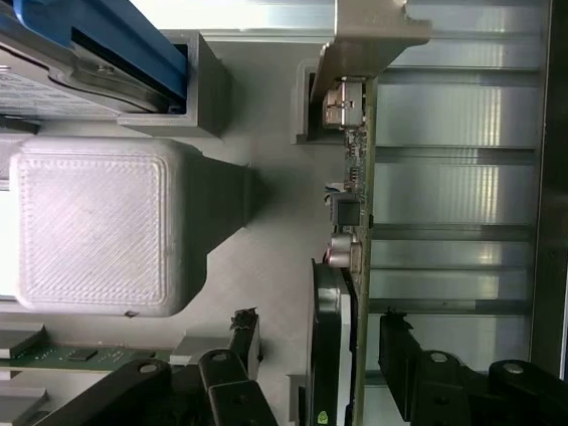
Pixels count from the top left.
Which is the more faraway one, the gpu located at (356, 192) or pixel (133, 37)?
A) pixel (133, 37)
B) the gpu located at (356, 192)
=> B
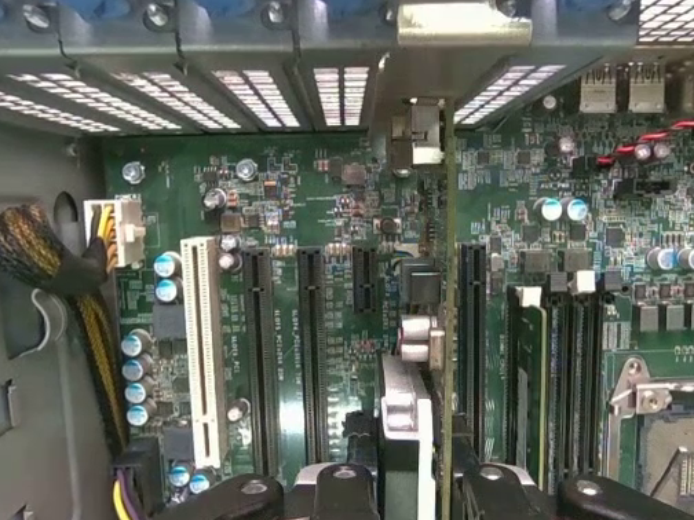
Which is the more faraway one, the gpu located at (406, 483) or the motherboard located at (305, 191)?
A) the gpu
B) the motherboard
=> B
